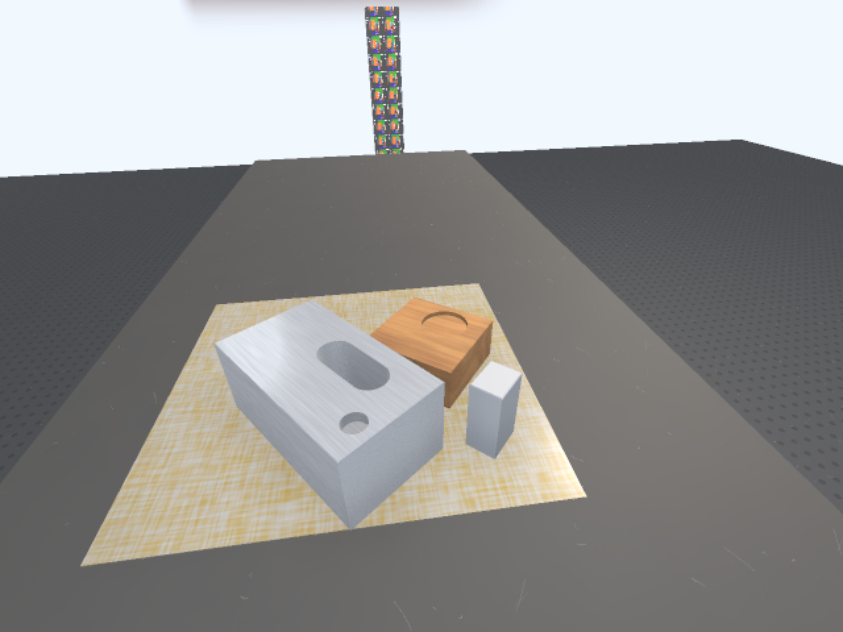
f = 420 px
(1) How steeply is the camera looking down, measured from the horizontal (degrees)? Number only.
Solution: 34
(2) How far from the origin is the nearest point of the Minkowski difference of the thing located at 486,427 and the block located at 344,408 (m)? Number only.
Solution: 0.02
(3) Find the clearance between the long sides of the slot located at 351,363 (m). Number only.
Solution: 0.03
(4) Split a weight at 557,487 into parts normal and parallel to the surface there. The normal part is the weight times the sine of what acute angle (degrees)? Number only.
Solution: 90
